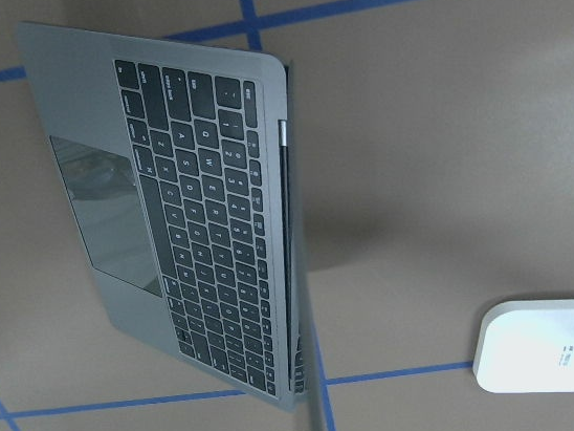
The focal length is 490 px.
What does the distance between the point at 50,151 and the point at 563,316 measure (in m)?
0.508

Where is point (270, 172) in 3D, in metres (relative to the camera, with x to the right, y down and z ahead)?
(-0.010, -0.026, 0.294)

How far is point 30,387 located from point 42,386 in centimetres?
1.5

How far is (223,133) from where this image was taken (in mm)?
293

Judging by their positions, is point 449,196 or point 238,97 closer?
point 238,97

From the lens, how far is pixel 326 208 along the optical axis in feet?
1.455

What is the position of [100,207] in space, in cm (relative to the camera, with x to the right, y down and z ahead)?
(-16.2, -0.7, 41.6)

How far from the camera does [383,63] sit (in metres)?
0.384

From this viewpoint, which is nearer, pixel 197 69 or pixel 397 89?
pixel 197 69

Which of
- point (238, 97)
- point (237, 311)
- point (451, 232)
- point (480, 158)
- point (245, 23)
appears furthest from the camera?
point (451, 232)

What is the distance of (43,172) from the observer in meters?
0.435

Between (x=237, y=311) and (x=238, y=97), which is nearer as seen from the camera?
(x=238, y=97)

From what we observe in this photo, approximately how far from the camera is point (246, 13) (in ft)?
1.201

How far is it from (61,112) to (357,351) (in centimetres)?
37.7

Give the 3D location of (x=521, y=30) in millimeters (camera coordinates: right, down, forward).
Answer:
(178, -140, 372)

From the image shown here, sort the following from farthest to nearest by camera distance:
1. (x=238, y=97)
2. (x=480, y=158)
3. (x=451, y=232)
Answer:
(x=451, y=232)
(x=480, y=158)
(x=238, y=97)

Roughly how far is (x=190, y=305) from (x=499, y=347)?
0.323 metres

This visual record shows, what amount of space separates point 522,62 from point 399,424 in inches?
16.99

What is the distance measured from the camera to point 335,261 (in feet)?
1.551

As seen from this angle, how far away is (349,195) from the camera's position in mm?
439

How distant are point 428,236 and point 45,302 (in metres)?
0.400

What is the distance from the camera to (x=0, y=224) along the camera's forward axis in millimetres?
464

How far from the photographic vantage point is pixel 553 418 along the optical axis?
1.938 feet
